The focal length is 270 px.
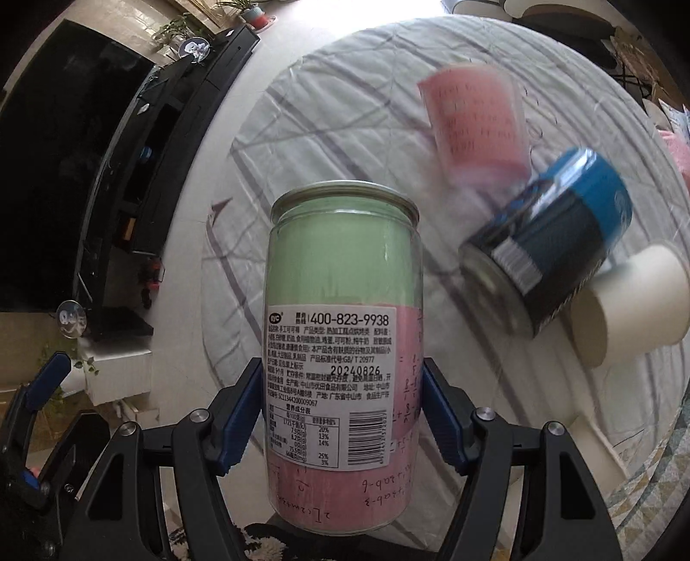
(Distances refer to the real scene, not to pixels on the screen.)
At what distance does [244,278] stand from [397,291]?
5.69 inches

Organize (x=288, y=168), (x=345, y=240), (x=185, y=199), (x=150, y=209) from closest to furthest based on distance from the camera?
1. (x=345, y=240)
2. (x=288, y=168)
3. (x=150, y=209)
4. (x=185, y=199)

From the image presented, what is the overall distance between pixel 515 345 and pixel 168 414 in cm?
170.9

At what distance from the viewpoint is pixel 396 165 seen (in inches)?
6.46

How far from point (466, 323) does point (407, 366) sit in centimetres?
8.3

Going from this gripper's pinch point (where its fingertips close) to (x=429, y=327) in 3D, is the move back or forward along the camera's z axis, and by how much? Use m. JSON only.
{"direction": "forward", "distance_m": 0.028}

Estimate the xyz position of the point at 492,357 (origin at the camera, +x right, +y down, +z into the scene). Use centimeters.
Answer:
(9.6, 3.8, 14.5)

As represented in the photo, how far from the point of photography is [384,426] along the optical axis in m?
0.081

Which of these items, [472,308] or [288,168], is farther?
[288,168]

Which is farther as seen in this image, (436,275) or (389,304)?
(436,275)

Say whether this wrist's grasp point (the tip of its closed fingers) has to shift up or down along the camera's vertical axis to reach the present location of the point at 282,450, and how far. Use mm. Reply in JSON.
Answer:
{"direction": "down", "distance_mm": 20}

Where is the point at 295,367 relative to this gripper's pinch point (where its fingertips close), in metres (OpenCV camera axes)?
(-0.016, -0.013, -0.046)

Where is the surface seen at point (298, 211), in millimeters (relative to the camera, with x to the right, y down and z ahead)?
(-15, -30, 90)

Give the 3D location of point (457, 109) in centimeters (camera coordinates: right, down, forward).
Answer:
(6.8, -10.8, 11.5)

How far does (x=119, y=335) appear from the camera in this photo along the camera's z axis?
107.3 centimetres

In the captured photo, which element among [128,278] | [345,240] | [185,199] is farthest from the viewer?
[128,278]

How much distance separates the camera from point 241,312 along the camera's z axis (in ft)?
0.648

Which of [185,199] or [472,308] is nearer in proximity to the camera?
[472,308]

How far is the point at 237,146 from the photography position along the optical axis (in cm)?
20.9

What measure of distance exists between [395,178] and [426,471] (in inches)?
8.10

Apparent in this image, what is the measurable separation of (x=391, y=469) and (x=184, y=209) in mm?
1478

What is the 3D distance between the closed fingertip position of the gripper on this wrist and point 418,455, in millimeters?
96

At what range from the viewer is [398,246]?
0.296ft

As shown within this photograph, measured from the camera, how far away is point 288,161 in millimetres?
188

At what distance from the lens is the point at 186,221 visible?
117.1 cm

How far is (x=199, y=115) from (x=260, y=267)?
149.2 centimetres

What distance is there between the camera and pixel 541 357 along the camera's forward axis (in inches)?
5.24
